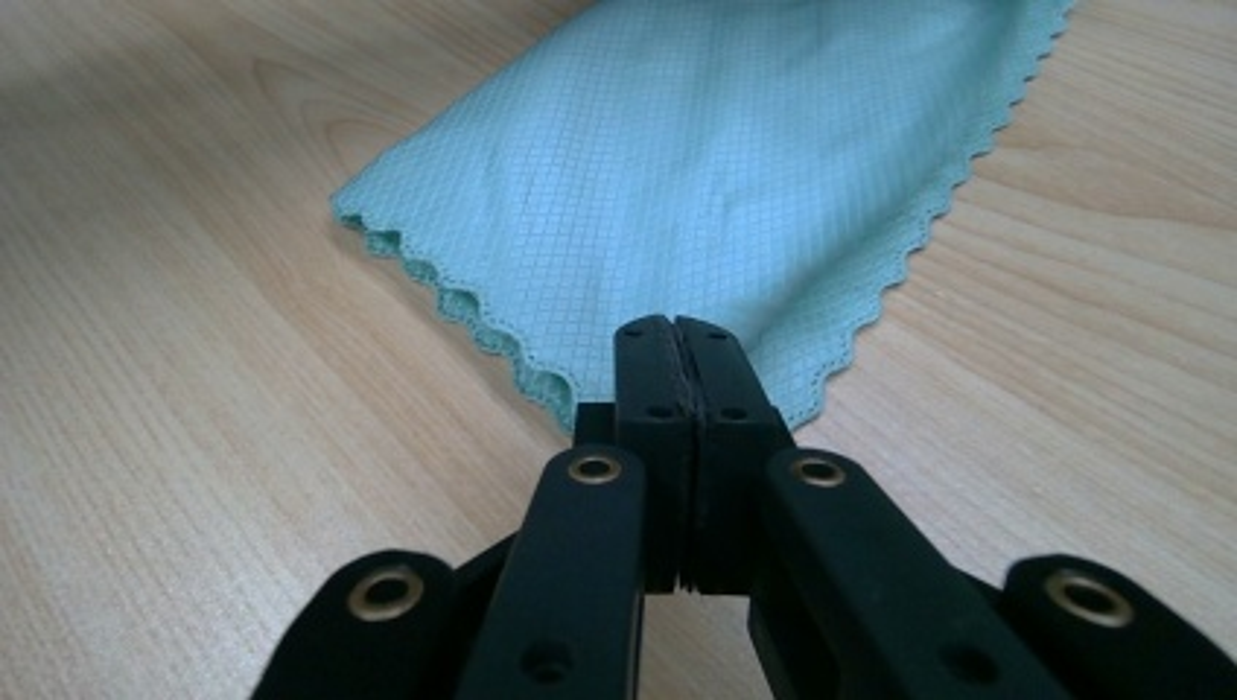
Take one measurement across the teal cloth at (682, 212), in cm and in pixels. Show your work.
True size: about 14.7 cm
Edge pixels: (336, 212), (943, 212)
Apparent size = 943 - 336 = 607 px
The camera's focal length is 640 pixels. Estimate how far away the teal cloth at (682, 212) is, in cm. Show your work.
Distance = focal length * true size / apparent size = 640 * 14.7 / 607 = 15.5 cm
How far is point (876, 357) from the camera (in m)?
0.133
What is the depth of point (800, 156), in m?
0.168
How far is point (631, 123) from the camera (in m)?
0.172
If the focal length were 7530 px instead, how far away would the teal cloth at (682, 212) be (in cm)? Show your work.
Distance = focal length * true size / apparent size = 7530 * 14.7 / 607 = 182.4 cm
